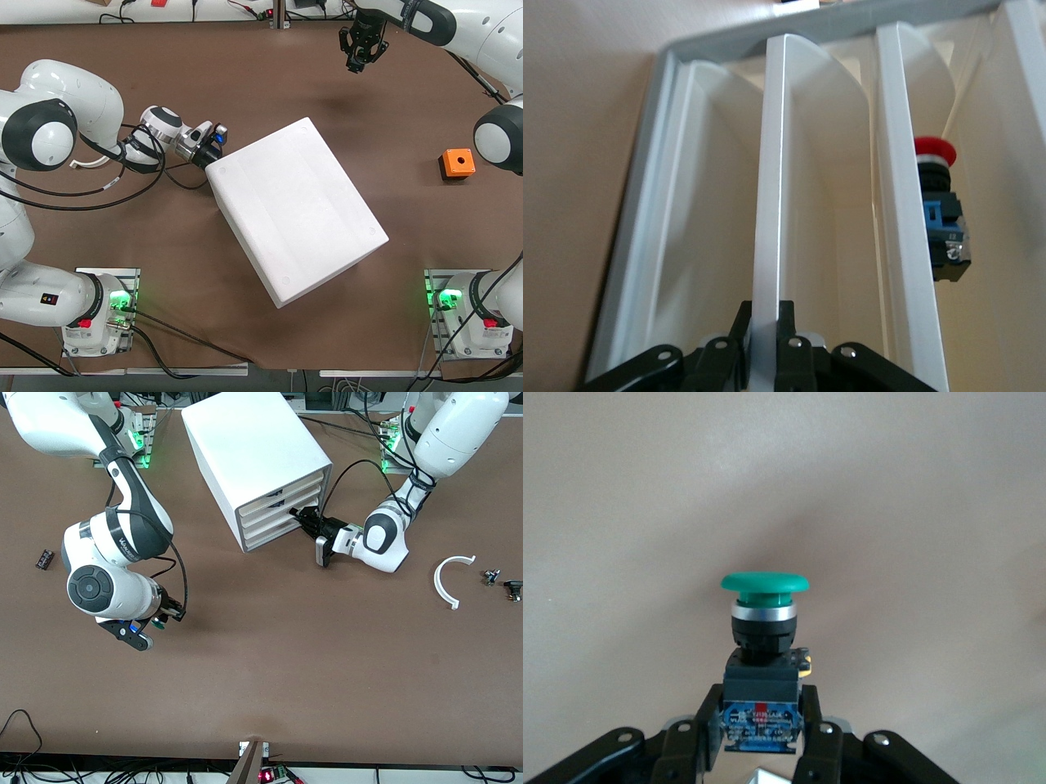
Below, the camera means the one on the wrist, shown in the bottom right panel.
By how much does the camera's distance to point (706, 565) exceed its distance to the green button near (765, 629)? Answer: 0.198 meters.
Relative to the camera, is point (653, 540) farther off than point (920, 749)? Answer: No.
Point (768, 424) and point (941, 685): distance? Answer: 0.371 meters.
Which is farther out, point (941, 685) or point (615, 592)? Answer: Point (941, 685).
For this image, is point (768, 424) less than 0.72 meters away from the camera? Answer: Yes.
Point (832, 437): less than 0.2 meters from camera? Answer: No.
